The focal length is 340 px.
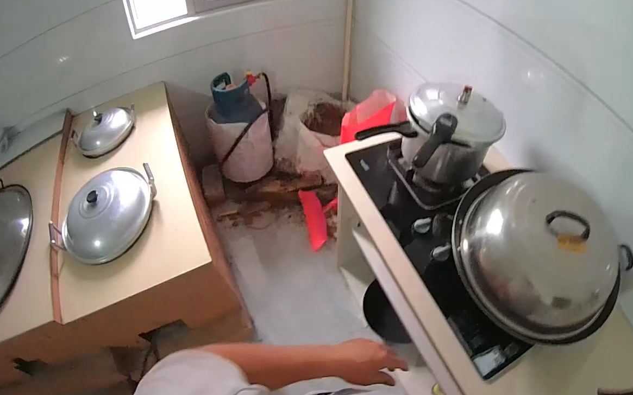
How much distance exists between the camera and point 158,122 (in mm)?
1405

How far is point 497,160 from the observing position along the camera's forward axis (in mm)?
922

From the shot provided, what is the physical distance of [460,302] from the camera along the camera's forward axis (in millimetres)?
712

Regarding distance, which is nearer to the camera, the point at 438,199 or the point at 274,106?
the point at 438,199

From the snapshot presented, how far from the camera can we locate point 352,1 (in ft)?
5.332

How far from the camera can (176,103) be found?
5.671ft

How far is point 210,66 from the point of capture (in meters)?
1.711

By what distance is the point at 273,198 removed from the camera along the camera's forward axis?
6.245ft

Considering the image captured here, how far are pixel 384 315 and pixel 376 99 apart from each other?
96.9 centimetres

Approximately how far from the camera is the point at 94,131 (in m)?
1.290

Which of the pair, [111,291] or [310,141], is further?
[310,141]

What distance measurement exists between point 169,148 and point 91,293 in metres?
0.653

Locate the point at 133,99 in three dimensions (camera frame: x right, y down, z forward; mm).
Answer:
(-1007, -515, 1569)

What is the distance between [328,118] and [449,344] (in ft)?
4.549

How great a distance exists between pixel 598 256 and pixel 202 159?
1894 mm

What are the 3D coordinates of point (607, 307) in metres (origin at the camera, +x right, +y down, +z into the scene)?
(0.618, 0.253, 0.490)

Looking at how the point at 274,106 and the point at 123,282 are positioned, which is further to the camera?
the point at 274,106

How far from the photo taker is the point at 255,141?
1.689 meters

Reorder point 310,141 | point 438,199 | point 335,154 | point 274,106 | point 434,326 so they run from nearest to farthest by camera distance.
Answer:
point 434,326, point 438,199, point 335,154, point 310,141, point 274,106

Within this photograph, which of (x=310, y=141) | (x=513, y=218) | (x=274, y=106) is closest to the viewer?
(x=513, y=218)

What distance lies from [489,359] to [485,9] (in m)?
1.003

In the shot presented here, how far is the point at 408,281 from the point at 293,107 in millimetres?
1268

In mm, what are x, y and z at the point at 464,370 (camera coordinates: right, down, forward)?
(311, 384, 608)
